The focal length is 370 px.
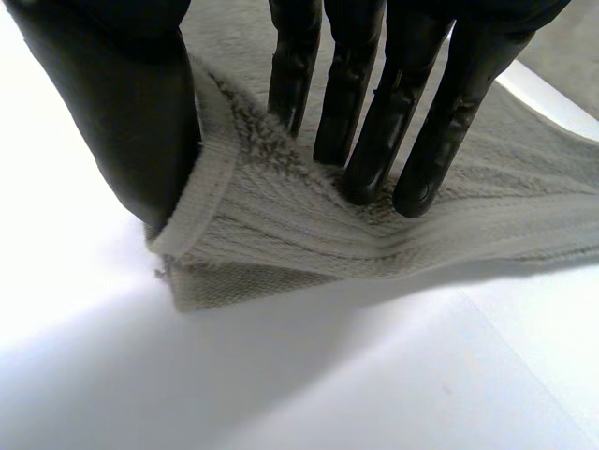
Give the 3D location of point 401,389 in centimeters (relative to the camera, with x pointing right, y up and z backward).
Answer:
(3.7, -5.9, -13.0)

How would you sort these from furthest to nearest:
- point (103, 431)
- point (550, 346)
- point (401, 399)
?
point (550, 346), point (401, 399), point (103, 431)

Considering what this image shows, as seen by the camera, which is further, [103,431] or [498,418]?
[498,418]

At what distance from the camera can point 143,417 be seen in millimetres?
102

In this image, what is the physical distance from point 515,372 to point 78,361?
161 mm

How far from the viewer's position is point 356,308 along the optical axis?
0.143 m

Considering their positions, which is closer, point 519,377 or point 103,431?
point 103,431

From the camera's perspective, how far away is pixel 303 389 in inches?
4.68

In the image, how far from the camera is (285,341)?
126 mm

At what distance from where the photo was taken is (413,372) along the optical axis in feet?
0.444

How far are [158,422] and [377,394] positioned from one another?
0.071m

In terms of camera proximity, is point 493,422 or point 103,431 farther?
point 493,422

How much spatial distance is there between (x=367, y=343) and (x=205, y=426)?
0.204 feet

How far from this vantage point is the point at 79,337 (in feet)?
0.357

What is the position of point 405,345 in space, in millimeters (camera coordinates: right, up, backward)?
(42, -47, -141)

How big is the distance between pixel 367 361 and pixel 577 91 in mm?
630

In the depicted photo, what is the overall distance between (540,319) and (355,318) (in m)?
0.099

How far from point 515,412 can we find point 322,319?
0.083 metres

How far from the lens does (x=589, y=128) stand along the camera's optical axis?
49.9 centimetres

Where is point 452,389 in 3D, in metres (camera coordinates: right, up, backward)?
(0.058, -0.062, -0.136)

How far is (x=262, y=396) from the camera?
0.114 metres

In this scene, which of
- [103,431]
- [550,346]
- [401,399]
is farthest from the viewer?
[550,346]

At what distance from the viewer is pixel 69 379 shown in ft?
0.337
